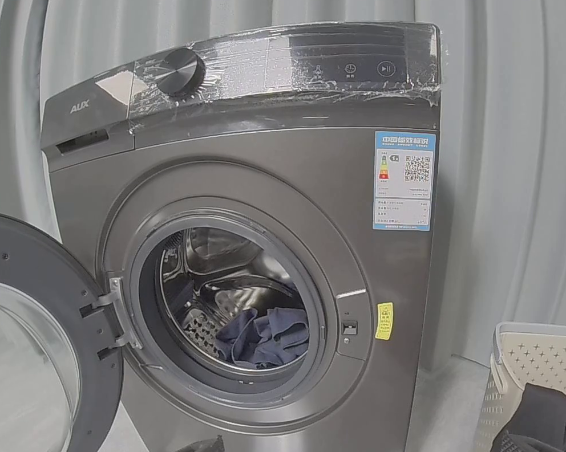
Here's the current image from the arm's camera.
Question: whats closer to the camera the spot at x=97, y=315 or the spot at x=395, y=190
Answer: spot at x=395, y=190

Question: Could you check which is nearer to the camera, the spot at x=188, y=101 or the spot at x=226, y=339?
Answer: spot at x=188, y=101

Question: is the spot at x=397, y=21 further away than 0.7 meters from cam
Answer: No

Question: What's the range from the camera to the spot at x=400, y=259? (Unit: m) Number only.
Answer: 0.330

